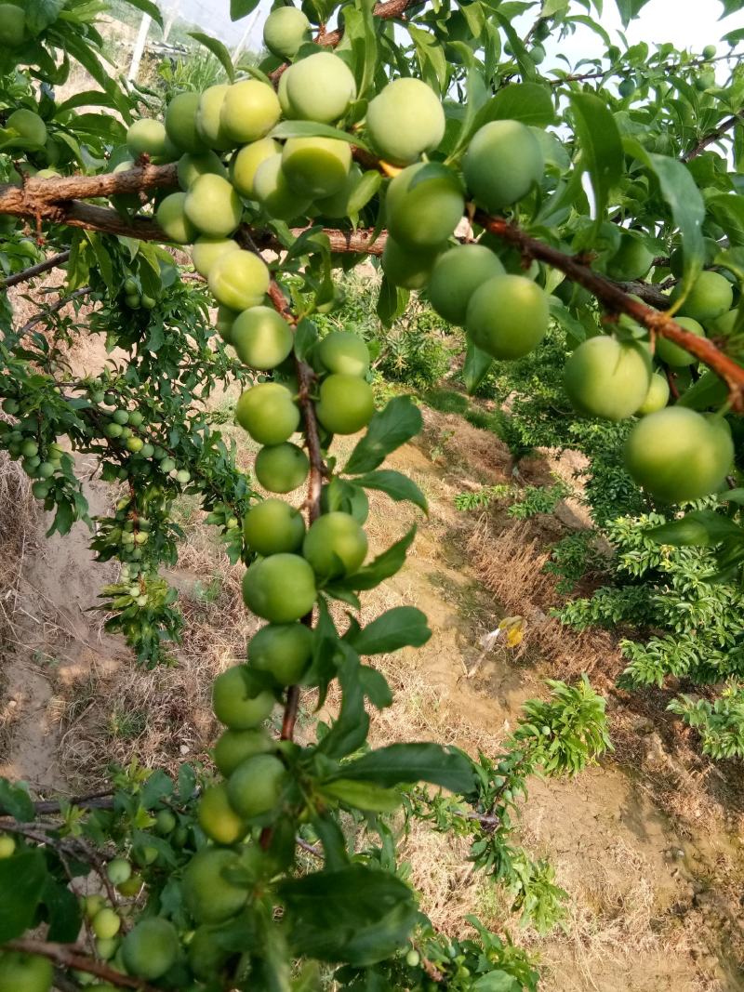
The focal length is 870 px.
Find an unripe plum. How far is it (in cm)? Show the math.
Location: (679, 455)
Endpoints: (625, 448), (731, 461)
Apparent size = √((731 − 625)² + (461 − 448)²) = 107 px
Actual size ≈ 4.0 cm
Depth = focal length × actual size ÷ apparent size = 870 × 4.0 ÷ 107 = 32.5 cm
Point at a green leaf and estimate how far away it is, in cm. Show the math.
Location: (413, 767)
Endpoints: (330, 775), (472, 769)
Apparent size = √((472 − 330)² + (775 − 769)²) = 142 px
Actual size ≈ 5.6 cm
Depth = focal length × actual size ÷ apparent size = 870 × 5.6 ÷ 142 = 34.3 cm
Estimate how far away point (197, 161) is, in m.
0.442
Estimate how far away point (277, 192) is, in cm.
38.9
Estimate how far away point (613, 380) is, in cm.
33.4
